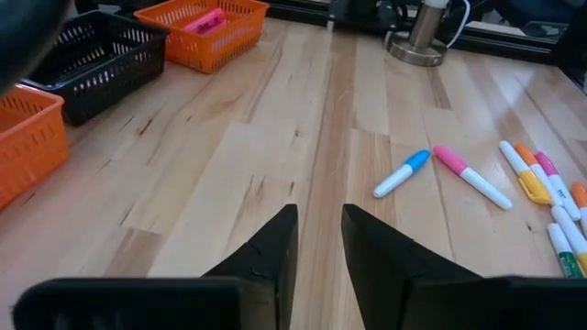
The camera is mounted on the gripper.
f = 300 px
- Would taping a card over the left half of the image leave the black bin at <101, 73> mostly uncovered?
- No
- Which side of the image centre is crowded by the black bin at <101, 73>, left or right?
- Left
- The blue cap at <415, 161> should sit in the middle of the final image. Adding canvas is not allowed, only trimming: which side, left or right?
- Left
